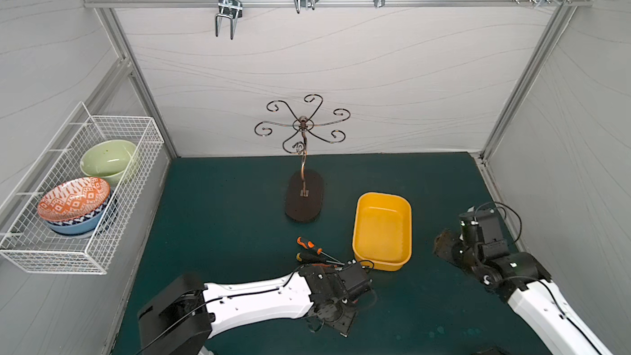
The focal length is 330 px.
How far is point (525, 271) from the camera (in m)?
0.535
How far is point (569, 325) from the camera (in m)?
0.467
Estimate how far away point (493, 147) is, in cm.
121.3
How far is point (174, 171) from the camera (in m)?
1.215
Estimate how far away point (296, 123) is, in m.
0.873
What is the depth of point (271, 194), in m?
1.111
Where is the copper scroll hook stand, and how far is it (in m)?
(296, 143), 0.796 m
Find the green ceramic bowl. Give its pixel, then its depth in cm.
(109, 159), 75.0 cm
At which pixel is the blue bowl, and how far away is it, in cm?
(87, 223), 58.3 cm
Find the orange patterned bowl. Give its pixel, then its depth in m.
(84, 195), 0.657 m
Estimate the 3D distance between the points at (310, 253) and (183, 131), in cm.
64.5
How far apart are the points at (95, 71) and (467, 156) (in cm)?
122.5
